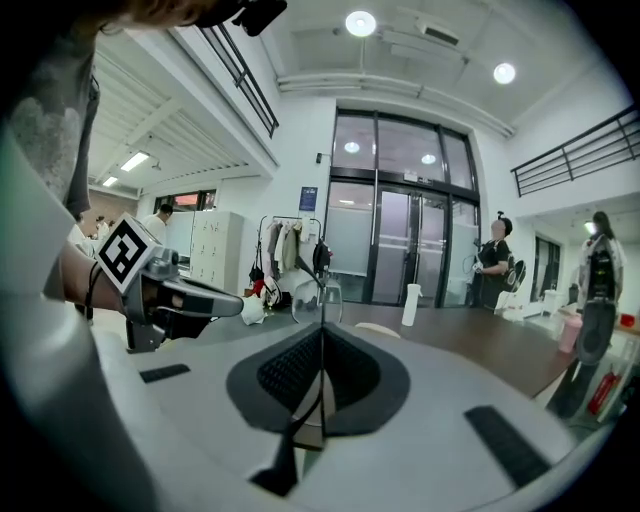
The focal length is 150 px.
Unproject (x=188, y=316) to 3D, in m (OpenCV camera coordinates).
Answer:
(-0.163, 0.079, 0.144)

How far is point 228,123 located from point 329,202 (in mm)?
2076

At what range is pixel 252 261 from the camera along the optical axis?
9.110 feet

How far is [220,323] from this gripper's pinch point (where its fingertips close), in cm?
226.2

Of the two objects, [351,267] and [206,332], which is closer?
[206,332]

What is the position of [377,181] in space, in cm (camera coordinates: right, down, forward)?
(108.9, -136.6, 266.0)

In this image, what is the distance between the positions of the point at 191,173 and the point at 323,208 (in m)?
3.744

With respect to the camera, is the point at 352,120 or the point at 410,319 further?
the point at 352,120

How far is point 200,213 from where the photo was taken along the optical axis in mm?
2450

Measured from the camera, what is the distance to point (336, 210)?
284.0cm

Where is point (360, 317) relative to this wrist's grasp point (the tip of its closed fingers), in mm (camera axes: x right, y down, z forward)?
(198, 261, 580)

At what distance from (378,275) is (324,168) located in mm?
2240

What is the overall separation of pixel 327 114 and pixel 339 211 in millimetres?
2163

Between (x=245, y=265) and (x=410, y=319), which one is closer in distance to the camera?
(x=410, y=319)

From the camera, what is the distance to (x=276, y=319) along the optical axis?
6.664ft

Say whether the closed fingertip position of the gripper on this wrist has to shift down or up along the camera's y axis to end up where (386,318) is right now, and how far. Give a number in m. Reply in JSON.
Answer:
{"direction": "down", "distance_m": 0.280}

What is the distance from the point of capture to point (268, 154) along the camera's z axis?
2.321 metres

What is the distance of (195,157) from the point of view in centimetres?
227.2

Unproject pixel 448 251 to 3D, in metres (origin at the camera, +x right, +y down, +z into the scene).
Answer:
(2.484, -0.019, 2.439)

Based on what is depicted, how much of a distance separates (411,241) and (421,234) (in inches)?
10.00

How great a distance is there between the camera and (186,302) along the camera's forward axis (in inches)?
5.07

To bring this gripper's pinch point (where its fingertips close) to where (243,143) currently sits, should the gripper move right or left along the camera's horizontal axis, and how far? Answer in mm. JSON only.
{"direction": "left", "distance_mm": 1041}

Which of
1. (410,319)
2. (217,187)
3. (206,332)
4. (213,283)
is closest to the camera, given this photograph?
(410,319)

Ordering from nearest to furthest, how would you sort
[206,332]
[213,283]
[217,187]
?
1. [206,332]
2. [213,283]
3. [217,187]

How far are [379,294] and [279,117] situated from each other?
4365 millimetres

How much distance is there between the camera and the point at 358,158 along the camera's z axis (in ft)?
8.997

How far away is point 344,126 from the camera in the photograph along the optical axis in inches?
108.67
